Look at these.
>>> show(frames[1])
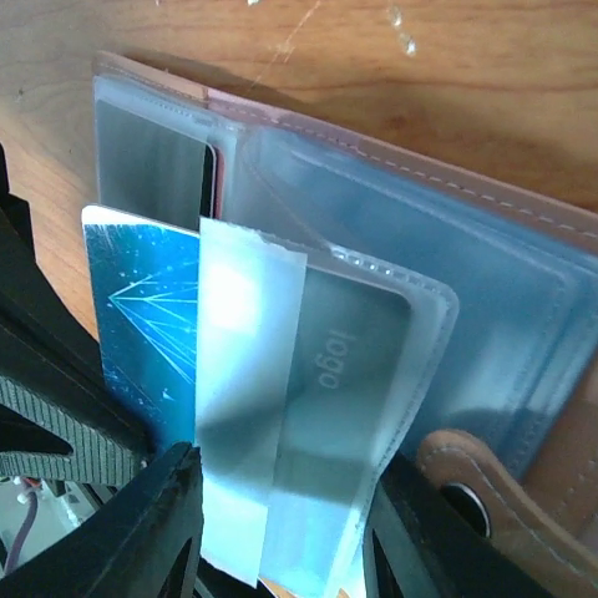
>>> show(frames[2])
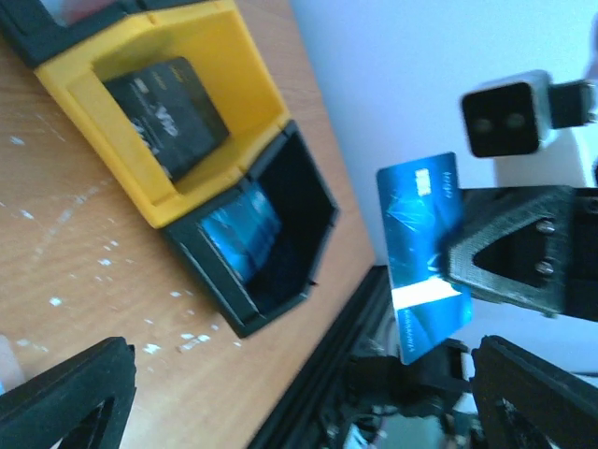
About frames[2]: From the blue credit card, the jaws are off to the left as seen in the photo.
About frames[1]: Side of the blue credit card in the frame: left.
